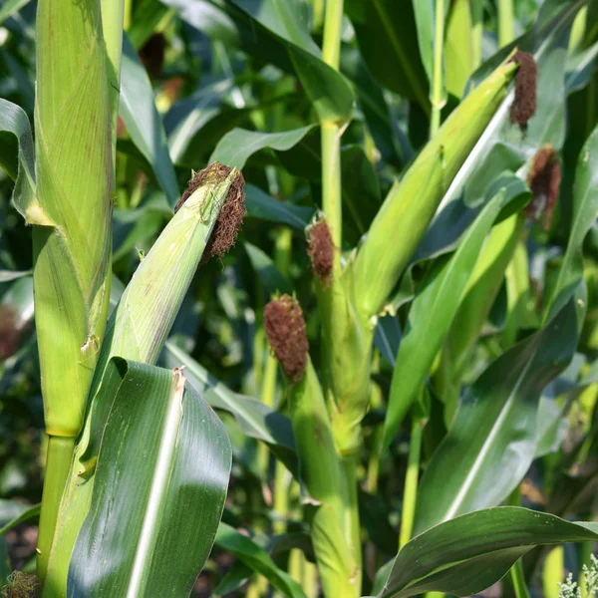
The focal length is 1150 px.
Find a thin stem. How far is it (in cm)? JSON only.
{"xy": [52, 496], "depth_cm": 76.8}
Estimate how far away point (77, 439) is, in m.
0.773
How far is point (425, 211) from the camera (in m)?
0.999
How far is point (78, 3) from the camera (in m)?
0.706
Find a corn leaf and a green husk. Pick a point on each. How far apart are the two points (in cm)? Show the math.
Corn leaf: pixel (438, 312), depth ≈ 104.1 cm
Green husk: pixel (424, 193), depth ≈ 99.2 cm
Difference in the image plane ≈ 10.5 cm
Depth difference = 104.1 - 99.2 = 4.9 cm
Total distance = sqrt(difference in the image plane^2 + depth difference^2) = sqrt(10.5^2 + 4.9^2) = 11.6 cm
